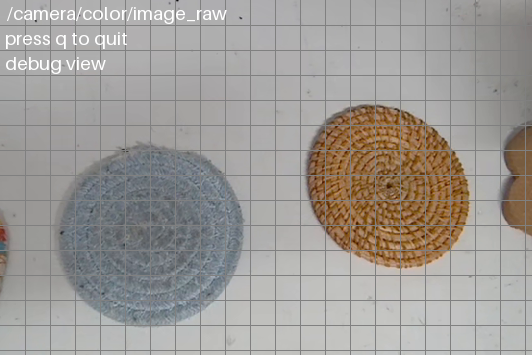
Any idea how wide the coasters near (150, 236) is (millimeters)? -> 109
